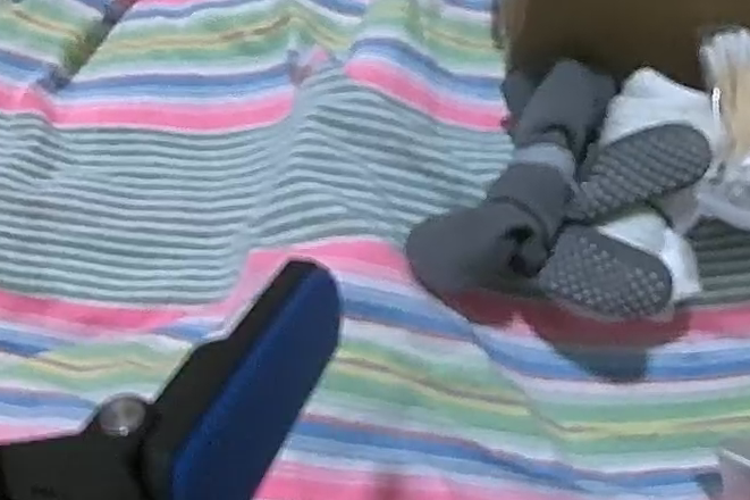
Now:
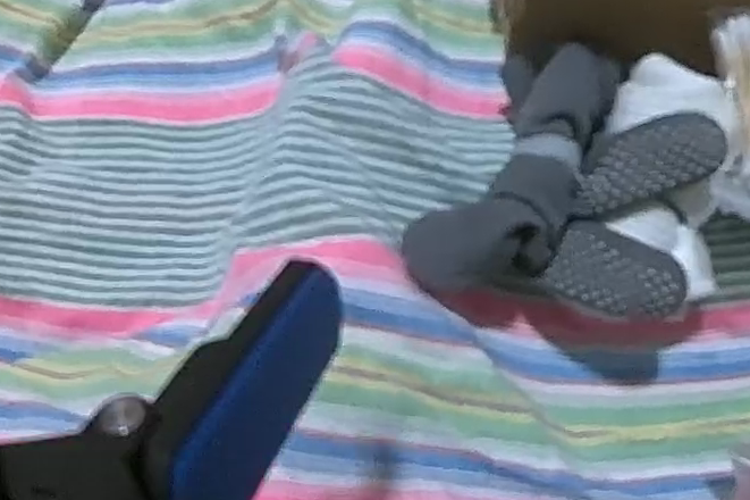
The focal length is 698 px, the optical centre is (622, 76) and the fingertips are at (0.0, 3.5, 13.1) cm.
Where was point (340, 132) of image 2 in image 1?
[350, 141]
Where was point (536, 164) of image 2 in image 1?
[531, 171]
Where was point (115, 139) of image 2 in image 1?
[133, 146]
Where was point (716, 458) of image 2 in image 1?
[704, 454]
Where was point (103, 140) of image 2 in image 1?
[122, 147]
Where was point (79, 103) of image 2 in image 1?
[99, 112]
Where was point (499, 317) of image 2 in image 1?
[497, 316]
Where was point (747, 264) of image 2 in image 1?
[732, 268]
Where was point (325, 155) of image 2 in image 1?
[335, 162]
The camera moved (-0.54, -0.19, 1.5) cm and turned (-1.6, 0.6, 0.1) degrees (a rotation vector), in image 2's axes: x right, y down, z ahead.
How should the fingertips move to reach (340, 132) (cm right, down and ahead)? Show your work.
Match in image 1: (350, 141)
Lens distortion: too large to triangulate
Estimated depth: about 22.4 cm
Right of the camera: about -9.6 cm
Down from the camera: about 1.9 cm
Offset = (right, down, depth) - fingertips = (-9.6, 1.9, 22.4) - (0.0, 3.5, 13.1) = (-9.6, -1.6, 9.3) cm
Between the fingers? no
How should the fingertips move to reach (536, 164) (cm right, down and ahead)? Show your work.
Match in image 1: (531, 171)
Lens distortion: too large to triangulate
Estimated depth: about 21.8 cm
Right of the camera = (x - centre x) * depth / focal length = (536 - 622) * 21.8 / 698 = -2.7 cm
Down from the camera = (y - centre y) * depth / focal length = (164 - 76) * 21.8 / 698 = 2.7 cm
Offset = (right, down, depth) - fingertips = (-2.7, 2.7, 21.8) - (0.0, 3.5, 13.1) = (-2.7, -0.8, 8.7) cm
Between the fingers? no
